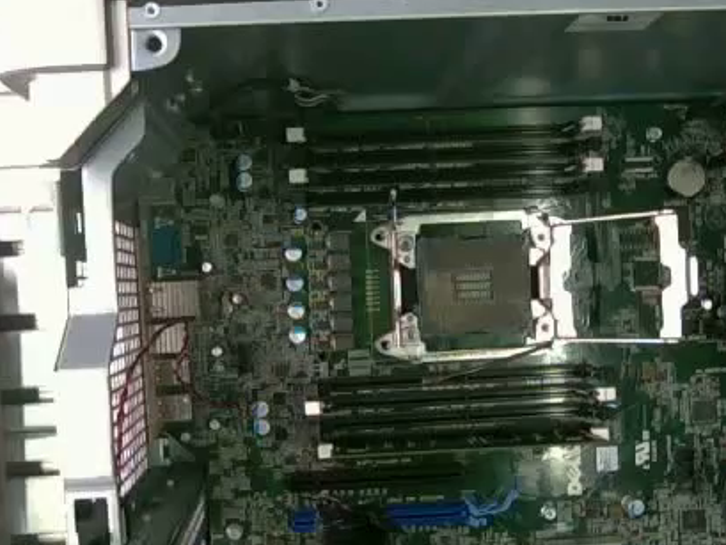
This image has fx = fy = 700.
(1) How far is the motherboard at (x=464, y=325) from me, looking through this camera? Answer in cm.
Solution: 36.2 centimeters
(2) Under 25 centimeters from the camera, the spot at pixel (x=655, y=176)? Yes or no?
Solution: no
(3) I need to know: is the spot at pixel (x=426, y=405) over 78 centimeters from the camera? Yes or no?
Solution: no
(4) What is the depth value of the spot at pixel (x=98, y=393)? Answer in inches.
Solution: 7.9 inches
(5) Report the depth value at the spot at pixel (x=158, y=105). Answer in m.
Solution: 0.245 meters
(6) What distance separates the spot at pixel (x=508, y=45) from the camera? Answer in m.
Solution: 0.257 meters
